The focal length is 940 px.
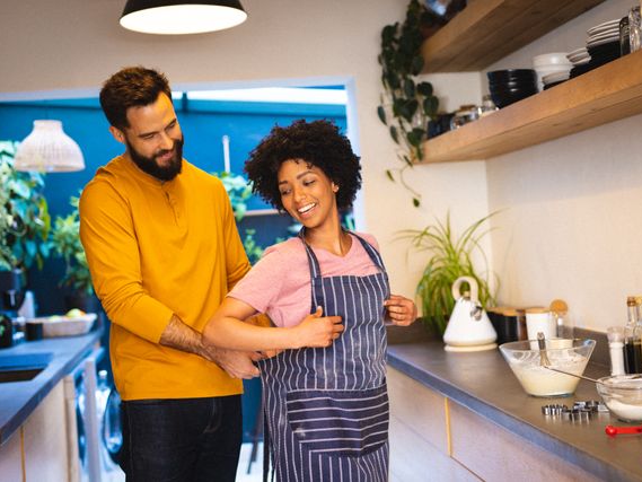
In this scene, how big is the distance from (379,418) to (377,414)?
0.01 m

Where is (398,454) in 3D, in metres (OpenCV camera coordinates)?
(0.29, 0.79, 3.50)

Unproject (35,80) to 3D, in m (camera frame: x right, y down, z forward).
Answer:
(-1.14, -0.64, 3.75)

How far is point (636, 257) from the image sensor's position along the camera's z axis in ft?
9.17

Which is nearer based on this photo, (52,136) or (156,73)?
(156,73)

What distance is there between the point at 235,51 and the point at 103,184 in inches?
56.7

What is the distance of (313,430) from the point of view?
2178 millimetres

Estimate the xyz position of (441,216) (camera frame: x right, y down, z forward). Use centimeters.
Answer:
(50, -10, 393)

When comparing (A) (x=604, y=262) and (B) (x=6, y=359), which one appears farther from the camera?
(B) (x=6, y=359)

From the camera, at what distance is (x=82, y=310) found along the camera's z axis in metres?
6.37

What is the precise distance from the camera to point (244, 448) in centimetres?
649

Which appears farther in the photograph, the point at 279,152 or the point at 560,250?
the point at 560,250

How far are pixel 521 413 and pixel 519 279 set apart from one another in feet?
4.99

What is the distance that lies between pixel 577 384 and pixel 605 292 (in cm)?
66

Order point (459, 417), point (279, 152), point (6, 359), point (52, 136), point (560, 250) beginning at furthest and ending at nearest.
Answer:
point (52, 136) → point (6, 359) → point (560, 250) → point (459, 417) → point (279, 152)

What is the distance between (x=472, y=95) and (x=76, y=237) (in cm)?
356

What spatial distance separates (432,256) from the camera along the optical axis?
12.8 feet

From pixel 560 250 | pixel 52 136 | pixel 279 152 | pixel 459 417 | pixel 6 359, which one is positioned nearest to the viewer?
pixel 279 152

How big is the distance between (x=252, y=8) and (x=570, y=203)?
4.97 ft

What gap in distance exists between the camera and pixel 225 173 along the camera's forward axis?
6.85 metres

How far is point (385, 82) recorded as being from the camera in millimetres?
3847

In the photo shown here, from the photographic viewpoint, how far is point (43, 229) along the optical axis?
6322 mm

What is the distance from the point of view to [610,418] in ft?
6.89
